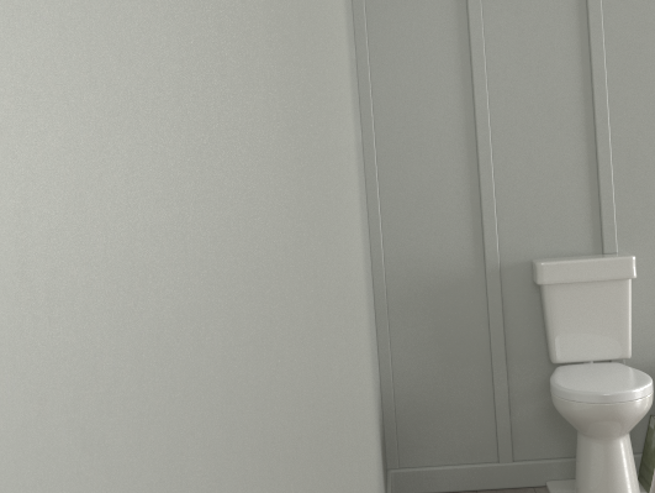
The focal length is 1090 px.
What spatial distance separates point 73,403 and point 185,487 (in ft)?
0.57

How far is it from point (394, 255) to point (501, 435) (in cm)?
72

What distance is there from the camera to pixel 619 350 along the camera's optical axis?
3.60 meters

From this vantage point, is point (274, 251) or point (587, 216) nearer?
point (274, 251)

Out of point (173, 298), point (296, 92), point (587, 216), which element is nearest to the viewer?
point (173, 298)

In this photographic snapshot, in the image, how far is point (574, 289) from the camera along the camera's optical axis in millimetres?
3582

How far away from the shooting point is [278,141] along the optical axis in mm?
1020

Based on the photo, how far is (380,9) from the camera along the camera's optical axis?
365 cm

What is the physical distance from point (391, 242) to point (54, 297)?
11.1 ft

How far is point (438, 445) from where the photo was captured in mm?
3777

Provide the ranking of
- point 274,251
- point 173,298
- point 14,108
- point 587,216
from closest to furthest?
point 14,108
point 173,298
point 274,251
point 587,216

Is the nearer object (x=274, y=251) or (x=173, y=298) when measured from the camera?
(x=173, y=298)

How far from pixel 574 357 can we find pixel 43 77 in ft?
11.2

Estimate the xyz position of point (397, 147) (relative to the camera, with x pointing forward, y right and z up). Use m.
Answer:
(3.69, 0.24, 0.34)

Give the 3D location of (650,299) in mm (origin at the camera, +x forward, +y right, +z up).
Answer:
(3686, 1098, -180)

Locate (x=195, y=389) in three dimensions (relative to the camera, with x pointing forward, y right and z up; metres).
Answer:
(0.55, -0.07, -0.07)

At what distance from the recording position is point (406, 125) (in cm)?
368

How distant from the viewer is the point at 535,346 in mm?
3724

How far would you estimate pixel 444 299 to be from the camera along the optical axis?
3728 millimetres

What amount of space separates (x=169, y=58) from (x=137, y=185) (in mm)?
107

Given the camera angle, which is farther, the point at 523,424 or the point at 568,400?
the point at 523,424

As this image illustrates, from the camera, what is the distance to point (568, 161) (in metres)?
3.66

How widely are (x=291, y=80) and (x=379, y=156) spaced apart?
250 centimetres
